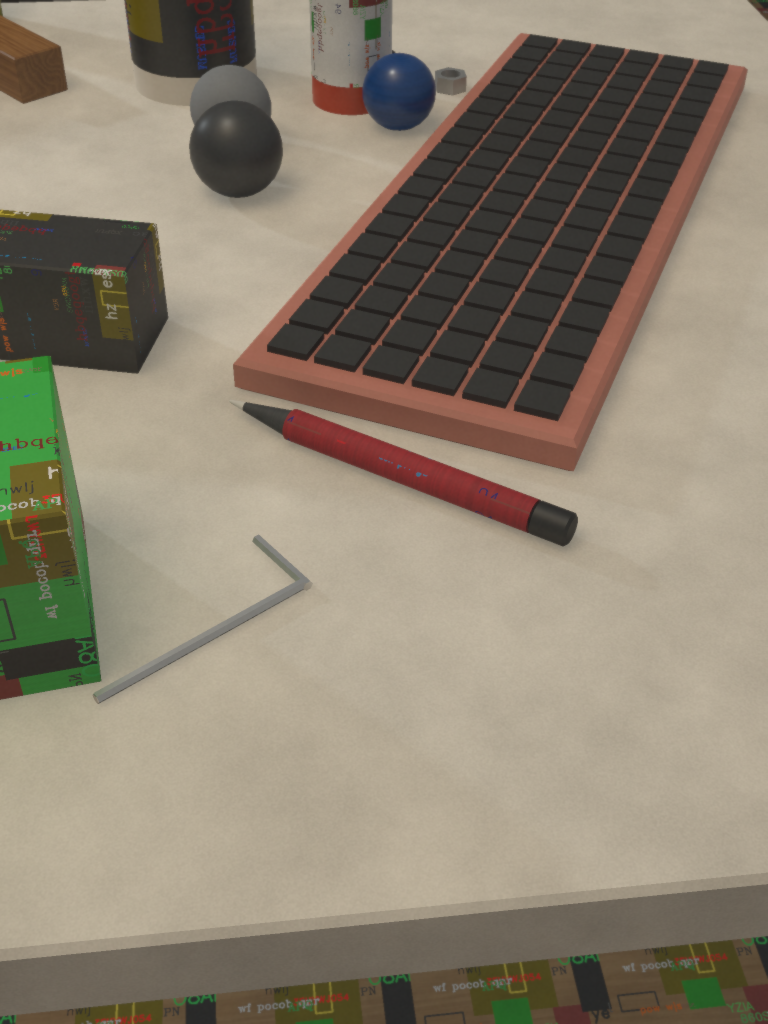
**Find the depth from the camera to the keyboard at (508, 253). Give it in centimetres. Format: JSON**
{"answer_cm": 50.2}

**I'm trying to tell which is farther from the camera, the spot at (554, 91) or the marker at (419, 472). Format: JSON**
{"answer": "spot at (554, 91)"}

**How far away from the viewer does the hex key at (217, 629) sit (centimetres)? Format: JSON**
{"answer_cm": 36.1}

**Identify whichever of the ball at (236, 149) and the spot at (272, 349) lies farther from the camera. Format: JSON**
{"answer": "ball at (236, 149)"}

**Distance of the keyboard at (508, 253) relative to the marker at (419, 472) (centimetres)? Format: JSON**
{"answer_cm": 13.9}

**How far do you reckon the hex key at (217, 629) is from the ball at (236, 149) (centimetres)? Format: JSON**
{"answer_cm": 26.6}

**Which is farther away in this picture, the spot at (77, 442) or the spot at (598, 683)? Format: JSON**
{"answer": "spot at (77, 442)"}

